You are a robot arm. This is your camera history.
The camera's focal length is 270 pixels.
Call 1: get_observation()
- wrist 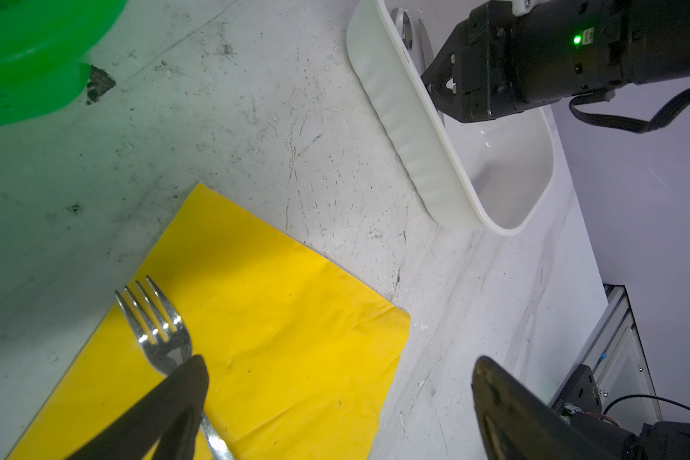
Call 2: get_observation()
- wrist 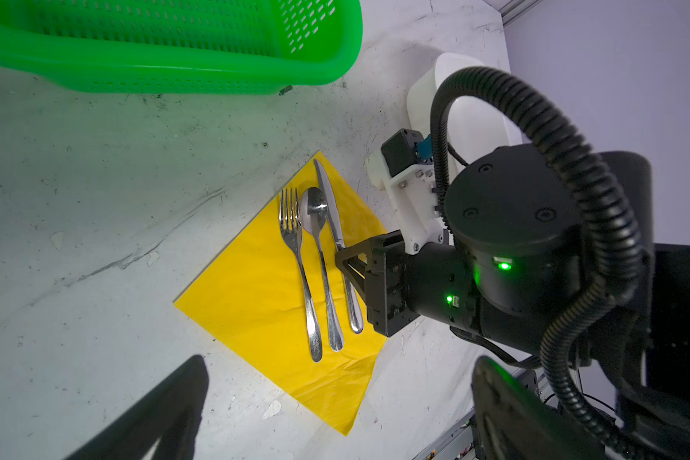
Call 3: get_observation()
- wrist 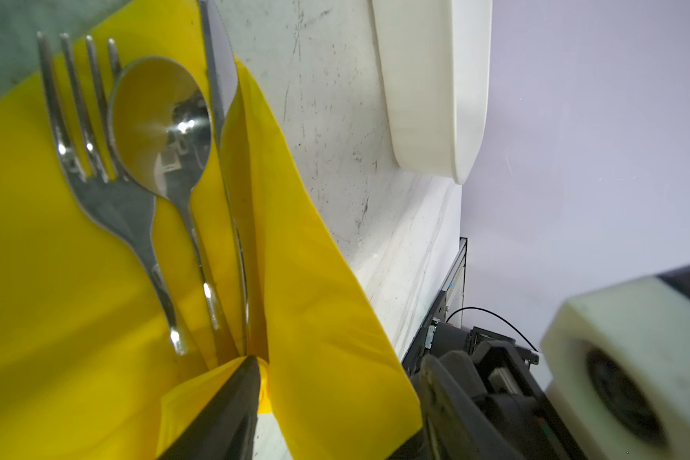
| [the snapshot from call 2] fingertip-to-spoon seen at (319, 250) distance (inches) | 7.7 |
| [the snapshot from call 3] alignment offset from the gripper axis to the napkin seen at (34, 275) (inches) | 3.6 to the left, then 1.5 up |
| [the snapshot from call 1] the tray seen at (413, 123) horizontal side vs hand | right |
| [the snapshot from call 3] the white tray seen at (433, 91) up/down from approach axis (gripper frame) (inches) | 3.1 up |
